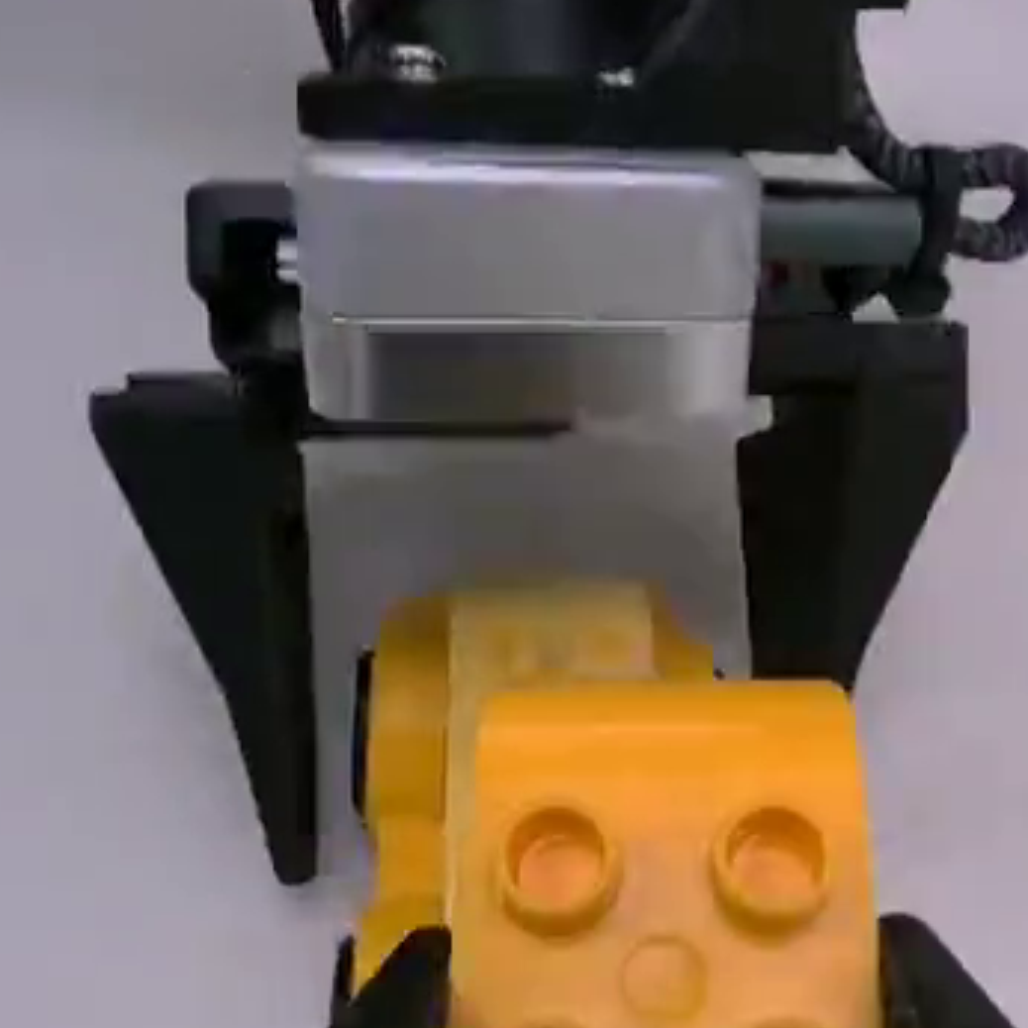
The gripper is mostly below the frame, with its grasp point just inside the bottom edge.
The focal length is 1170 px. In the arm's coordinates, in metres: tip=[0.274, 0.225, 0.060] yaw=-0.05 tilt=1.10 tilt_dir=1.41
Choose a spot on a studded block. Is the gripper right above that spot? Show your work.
Studded block: at (667, 981)
Where the gripper would land: (677, 990)
Offset right in the picture ~ -0.002 m
Offset up in the picture ~ -0.002 m
Picture right, in the arm's axes = (cos(yaw), sin(yaw)) = (cos(-0.05), sin(-0.05)) = (0.999, -0.050)
Picture up, in the arm's axes = (-sin(yaw), cos(yaw)) = (0.050, 0.999)
Move = offset right * picture right + offset up * picture up = -0.002 * (0.999, -0.050) + (-0.002) * (0.050, 0.999) = (-0.002, -0.002) m
Goal = tip + move = (0.274, 0.225) + (-0.002, -0.002) = (0.272, 0.223) m
Length of the move = sqrt((-0.002)**2 + (-0.002)**2) = 0.003 m
Lined up (within 0.02 m)? 0.003 < 0.02, so yes
